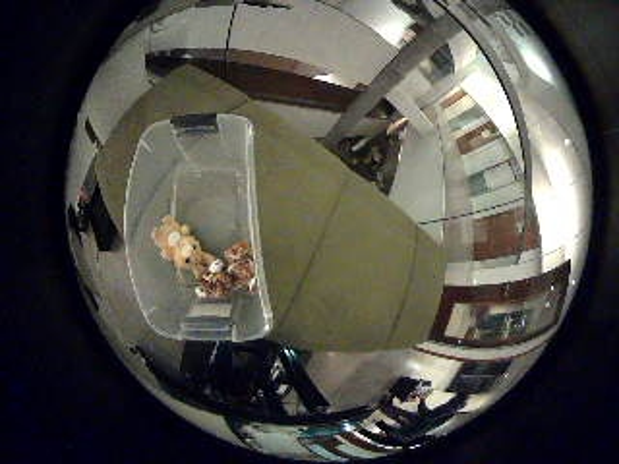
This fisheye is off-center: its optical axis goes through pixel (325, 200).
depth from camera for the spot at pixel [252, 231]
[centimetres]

around 23.1 cm

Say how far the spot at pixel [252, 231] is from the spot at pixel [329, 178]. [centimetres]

around 39.3 cm

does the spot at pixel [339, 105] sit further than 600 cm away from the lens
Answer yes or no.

no

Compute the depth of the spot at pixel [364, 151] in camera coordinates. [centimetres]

around 517.9 cm

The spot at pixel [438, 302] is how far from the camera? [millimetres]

around 761 mm

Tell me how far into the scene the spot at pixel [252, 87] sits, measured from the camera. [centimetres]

around 280.8 cm

